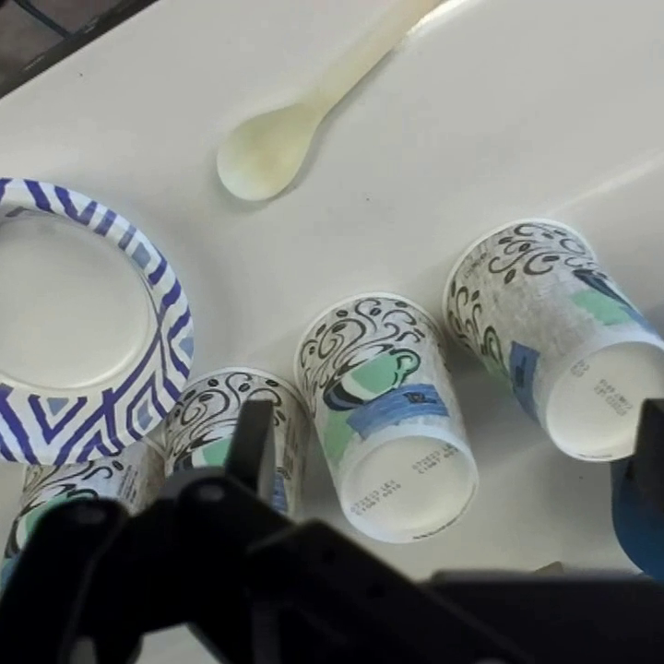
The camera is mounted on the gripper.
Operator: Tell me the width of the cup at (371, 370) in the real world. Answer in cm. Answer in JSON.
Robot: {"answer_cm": 6.5}
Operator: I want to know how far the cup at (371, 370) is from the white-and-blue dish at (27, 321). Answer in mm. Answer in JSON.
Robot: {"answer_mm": 185}
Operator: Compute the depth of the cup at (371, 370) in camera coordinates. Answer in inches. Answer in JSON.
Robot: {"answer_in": 12.4}
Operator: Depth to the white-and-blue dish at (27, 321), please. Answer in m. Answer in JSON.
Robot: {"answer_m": 0.356}
